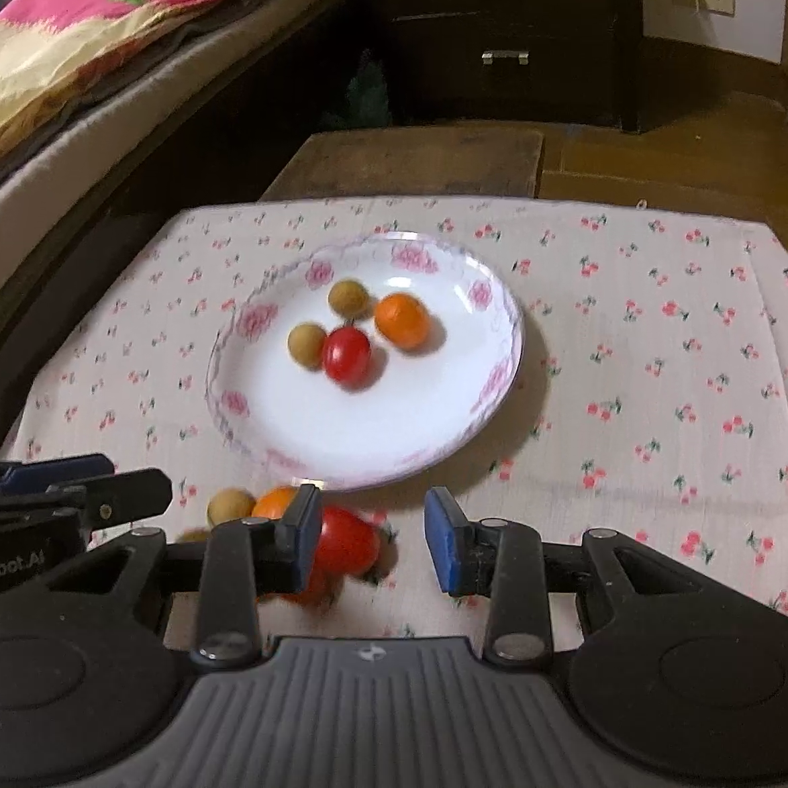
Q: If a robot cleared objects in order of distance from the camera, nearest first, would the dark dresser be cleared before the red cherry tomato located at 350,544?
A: no
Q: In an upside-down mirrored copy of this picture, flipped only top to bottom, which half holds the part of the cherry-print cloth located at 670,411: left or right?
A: right
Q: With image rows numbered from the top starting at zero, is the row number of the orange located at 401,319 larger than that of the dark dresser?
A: yes
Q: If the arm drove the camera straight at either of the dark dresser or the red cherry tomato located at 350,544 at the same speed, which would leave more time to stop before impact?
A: the dark dresser
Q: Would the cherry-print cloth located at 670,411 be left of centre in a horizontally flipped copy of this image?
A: yes
